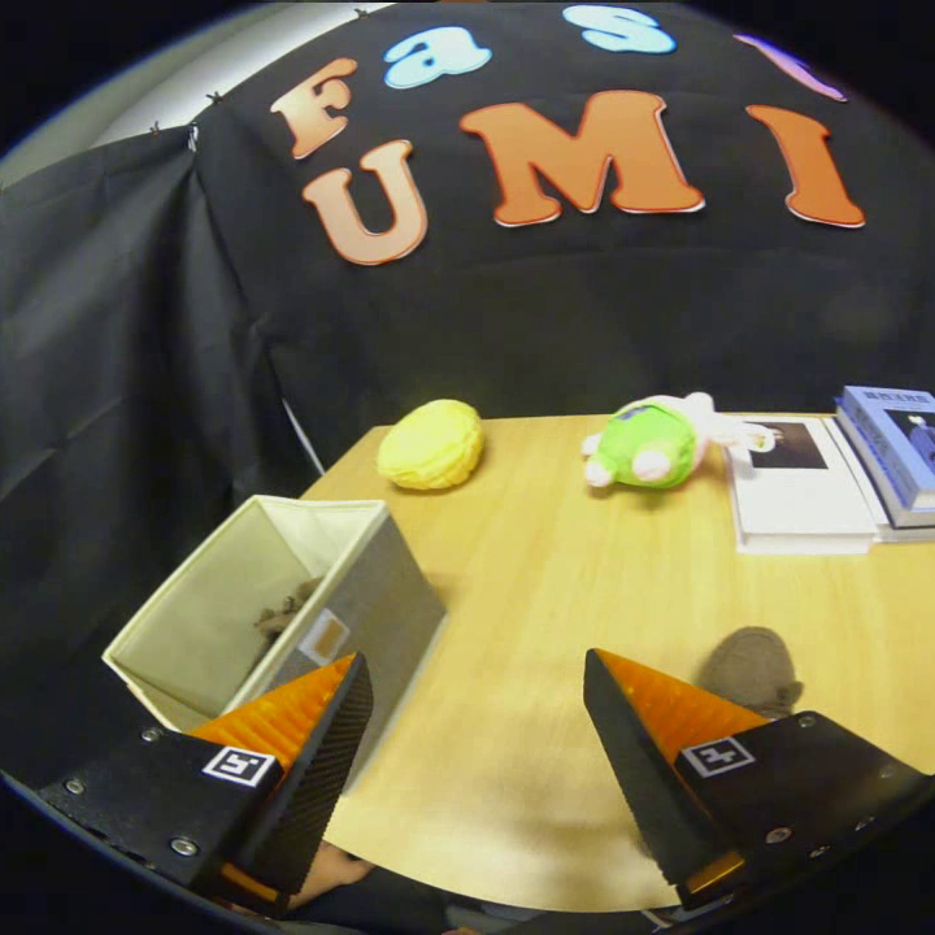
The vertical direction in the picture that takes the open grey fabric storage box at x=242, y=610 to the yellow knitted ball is up.
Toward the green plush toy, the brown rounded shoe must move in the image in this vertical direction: up.
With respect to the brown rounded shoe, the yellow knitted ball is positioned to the left in the frame.
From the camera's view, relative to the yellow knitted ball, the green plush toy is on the right.
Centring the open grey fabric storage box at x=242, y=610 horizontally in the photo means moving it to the right.
